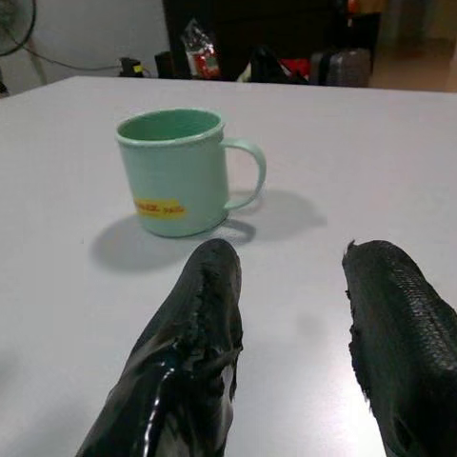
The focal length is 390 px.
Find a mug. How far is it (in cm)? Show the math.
Pixel: (171, 170)
Edge pixels: (130, 185), (259, 149)
Size in the image = √((259 - 130)² + (185 - 149)²) = 134 px
Real size ≈ 9.4 cm
Distance from the camera = focal length × real size / size in the image = 390 × 9.4 / 134 = 27.4 cm
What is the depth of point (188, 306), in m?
0.07
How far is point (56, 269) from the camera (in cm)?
26.9
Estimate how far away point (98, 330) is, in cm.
22.2
